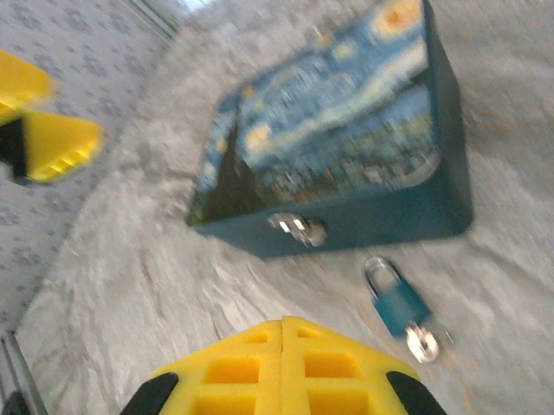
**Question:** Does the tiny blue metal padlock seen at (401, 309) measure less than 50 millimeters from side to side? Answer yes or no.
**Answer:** Yes

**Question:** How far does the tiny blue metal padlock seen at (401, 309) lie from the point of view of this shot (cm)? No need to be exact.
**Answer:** It's about 18 centimeters away.

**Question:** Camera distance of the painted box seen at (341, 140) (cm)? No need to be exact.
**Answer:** It's 18 centimeters away.

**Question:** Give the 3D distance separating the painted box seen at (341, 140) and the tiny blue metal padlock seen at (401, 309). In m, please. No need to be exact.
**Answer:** Somewhere around 0.10 meters.

